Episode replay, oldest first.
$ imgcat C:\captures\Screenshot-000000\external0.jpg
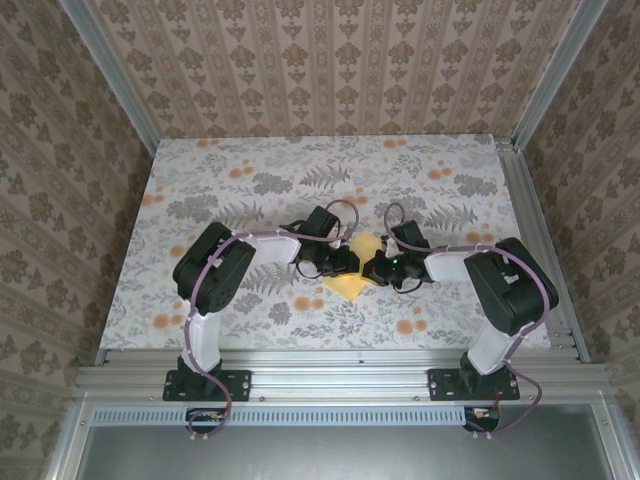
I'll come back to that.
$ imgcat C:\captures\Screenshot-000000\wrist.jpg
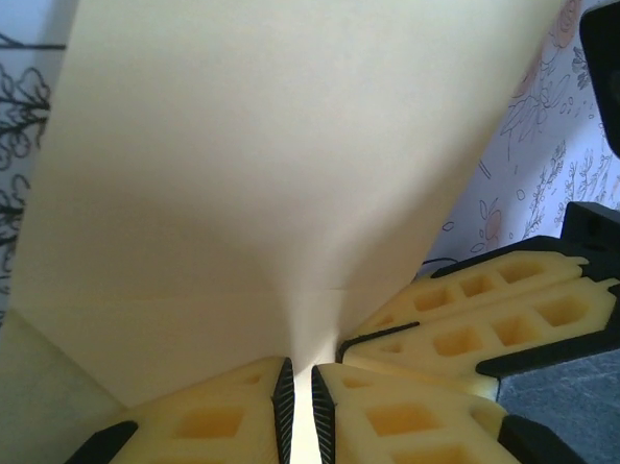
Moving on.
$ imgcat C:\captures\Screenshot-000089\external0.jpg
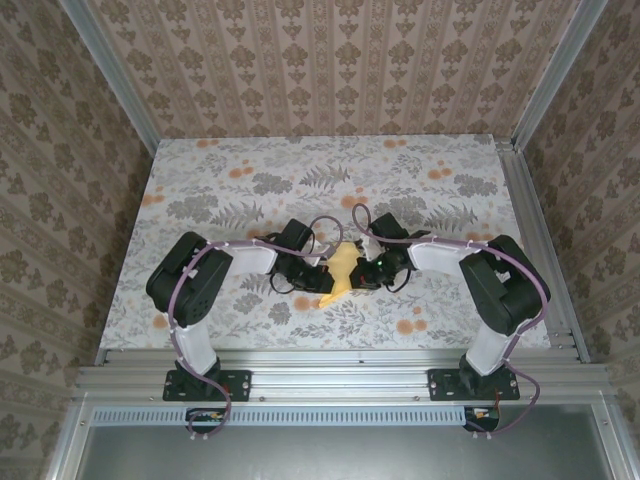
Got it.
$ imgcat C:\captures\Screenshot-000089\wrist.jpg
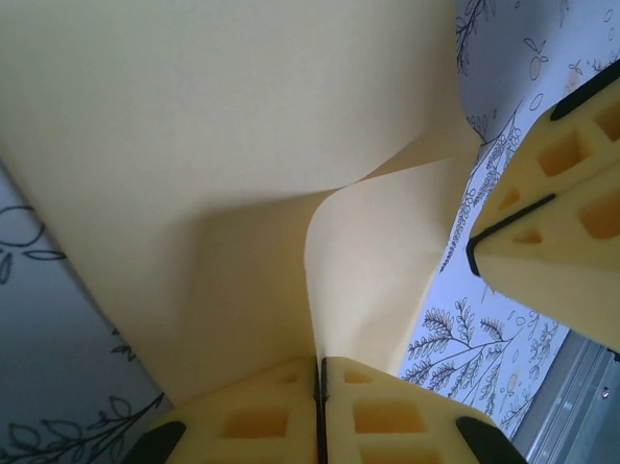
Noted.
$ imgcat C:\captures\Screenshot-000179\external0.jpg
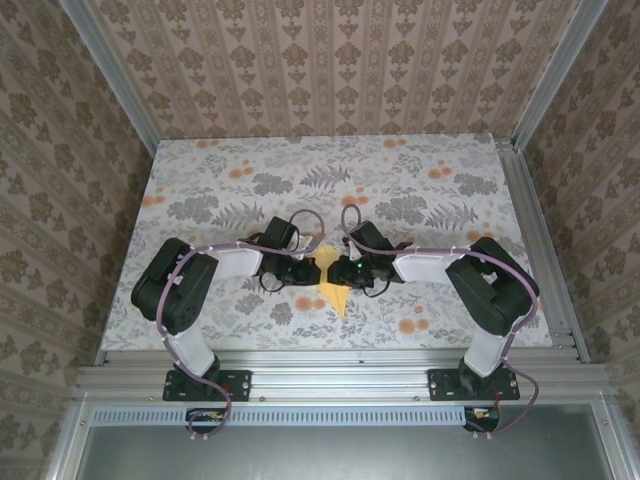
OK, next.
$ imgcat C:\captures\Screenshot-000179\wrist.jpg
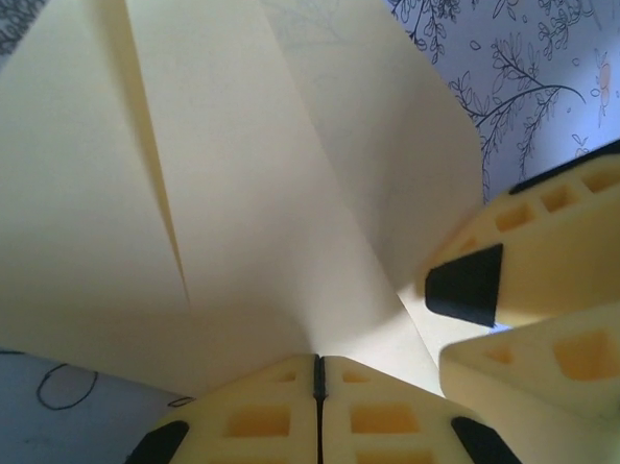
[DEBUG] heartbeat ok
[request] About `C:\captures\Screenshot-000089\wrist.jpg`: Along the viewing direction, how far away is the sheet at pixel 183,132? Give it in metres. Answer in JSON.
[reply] {"result_m": 0.064}
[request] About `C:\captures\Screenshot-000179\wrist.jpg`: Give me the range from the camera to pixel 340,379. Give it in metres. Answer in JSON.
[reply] {"result_m": 0.078}
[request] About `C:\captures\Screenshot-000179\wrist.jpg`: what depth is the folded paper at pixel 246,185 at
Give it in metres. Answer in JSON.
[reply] {"result_m": 0.081}
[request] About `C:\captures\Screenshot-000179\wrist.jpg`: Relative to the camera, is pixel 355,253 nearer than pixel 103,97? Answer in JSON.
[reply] {"result": false}
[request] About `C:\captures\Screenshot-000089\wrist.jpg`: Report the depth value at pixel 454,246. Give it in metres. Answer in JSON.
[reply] {"result_m": 0.128}
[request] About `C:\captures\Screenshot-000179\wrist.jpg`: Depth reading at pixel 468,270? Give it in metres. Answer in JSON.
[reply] {"result_m": 0.110}
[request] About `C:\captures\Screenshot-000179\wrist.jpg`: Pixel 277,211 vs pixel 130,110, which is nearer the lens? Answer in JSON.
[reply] {"result": "pixel 130,110"}
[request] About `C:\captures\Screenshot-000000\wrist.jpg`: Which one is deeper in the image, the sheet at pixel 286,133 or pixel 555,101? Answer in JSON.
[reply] {"result": "pixel 555,101"}
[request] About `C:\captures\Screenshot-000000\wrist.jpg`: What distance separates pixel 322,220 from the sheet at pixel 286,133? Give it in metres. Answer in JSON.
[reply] {"result_m": 0.022}
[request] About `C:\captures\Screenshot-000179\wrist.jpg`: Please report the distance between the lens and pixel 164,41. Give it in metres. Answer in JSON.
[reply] {"result_m": 0.067}
